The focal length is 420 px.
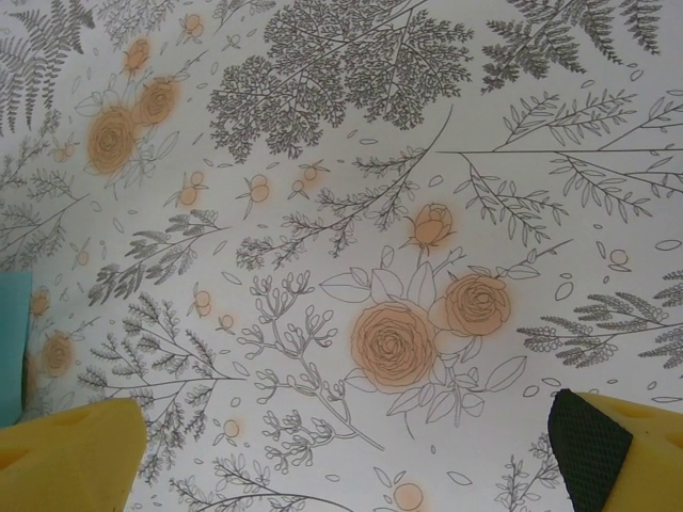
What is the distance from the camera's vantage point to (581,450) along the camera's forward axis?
0.084 meters

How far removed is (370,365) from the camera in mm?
191

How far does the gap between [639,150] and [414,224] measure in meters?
0.092

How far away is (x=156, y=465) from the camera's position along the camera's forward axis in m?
0.229

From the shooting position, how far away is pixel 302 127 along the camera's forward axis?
0.708ft

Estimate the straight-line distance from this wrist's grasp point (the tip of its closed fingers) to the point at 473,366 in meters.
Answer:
0.098

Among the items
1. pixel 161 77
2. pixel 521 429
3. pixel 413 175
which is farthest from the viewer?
pixel 161 77

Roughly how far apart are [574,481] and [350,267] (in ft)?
0.423

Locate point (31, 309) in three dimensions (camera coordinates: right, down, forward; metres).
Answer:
(-0.211, 0.037, 0.278)

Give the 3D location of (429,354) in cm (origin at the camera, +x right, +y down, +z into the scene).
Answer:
(3.7, 4.3, 18.2)

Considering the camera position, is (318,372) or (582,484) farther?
(318,372)

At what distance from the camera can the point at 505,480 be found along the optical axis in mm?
167

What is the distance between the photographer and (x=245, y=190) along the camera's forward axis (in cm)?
22.5

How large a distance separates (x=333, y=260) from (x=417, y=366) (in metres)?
0.063

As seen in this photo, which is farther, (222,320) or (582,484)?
(222,320)

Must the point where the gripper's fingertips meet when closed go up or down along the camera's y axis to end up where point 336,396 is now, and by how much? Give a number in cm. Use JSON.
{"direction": "down", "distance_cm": 3.0}

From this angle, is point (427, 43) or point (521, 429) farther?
point (427, 43)

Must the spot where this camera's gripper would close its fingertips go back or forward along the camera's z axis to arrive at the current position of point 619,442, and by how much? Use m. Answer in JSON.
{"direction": "back", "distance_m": 0.020}

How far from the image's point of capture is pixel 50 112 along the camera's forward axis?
290mm

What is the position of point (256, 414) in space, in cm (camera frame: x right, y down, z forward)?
(-4.4, 8.0, 21.0)

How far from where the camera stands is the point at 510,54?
0.182 m

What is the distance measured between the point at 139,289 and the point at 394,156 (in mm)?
167

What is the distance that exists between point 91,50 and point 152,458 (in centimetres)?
26.6

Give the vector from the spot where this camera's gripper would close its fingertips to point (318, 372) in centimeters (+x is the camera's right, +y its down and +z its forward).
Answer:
(-1.4, 2.1, 10.7)

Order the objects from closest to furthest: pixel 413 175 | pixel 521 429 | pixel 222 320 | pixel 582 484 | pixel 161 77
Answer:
pixel 582 484 < pixel 521 429 < pixel 413 175 < pixel 222 320 < pixel 161 77

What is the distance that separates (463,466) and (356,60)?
19.5 cm

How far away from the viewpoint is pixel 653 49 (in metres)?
0.162
